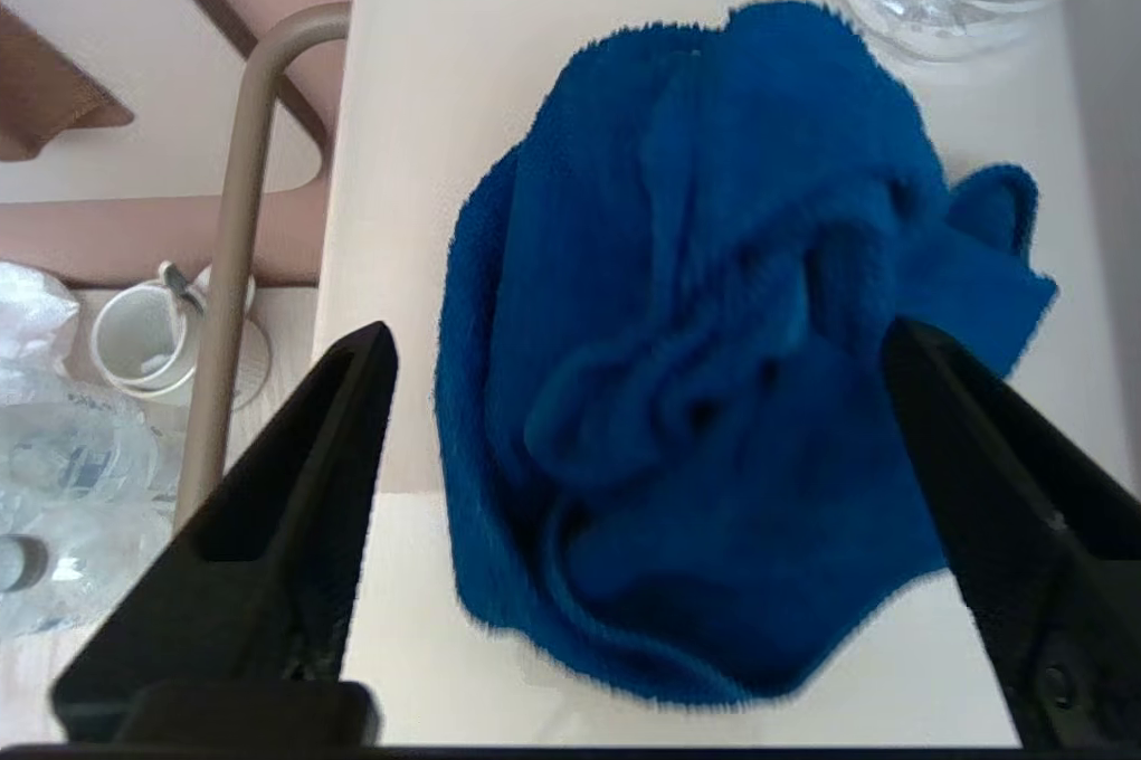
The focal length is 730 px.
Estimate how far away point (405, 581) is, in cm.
19.7
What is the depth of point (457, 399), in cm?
17.5
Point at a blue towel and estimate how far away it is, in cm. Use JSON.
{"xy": [714, 221], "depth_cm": 12.3}
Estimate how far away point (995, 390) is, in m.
0.099
